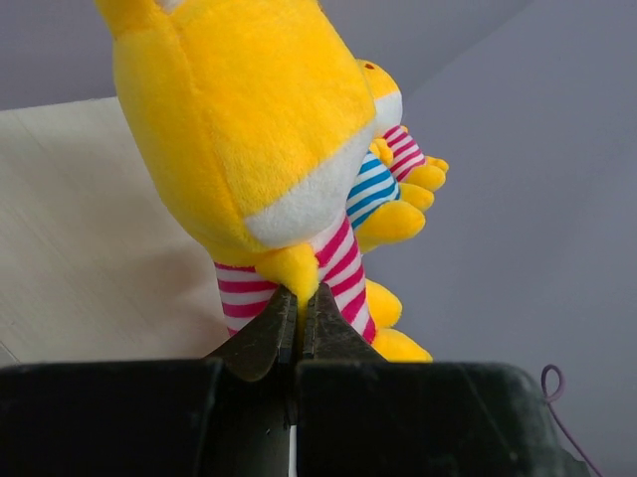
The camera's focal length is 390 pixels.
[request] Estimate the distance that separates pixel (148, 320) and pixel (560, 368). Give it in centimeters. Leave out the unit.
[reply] 90.4
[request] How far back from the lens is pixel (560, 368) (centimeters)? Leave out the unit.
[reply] 82.6
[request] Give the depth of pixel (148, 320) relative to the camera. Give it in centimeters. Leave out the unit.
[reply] 18.7
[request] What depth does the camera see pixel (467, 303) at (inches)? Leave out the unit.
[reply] 35.9
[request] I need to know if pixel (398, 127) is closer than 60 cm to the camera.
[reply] Yes.
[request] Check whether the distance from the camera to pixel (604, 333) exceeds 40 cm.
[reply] Yes.
